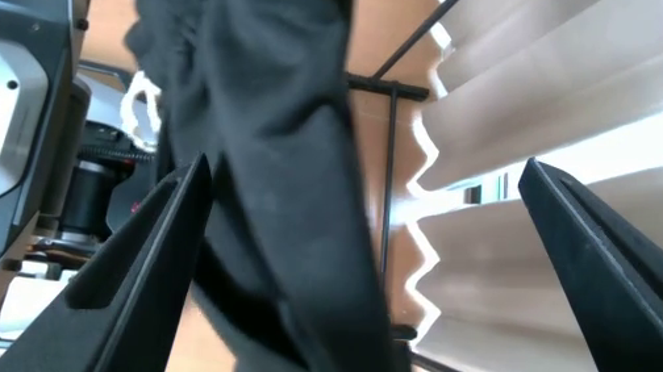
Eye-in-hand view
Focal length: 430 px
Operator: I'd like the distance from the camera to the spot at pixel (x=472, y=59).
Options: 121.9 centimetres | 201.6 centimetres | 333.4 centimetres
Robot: 121.9 centimetres
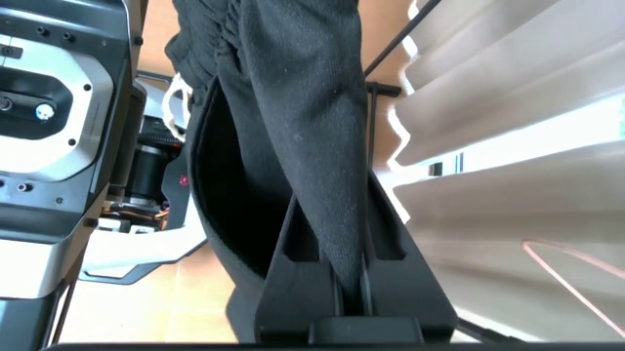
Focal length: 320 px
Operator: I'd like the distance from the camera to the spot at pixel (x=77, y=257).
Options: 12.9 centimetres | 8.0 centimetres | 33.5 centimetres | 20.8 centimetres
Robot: 33.5 centimetres
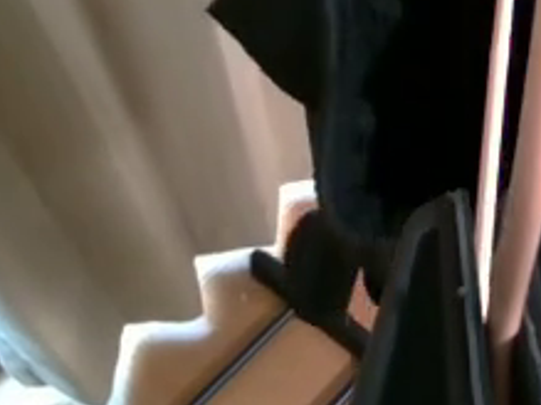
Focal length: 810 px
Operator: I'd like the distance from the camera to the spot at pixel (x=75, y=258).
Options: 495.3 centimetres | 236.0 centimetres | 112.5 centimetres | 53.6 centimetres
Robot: 112.5 centimetres
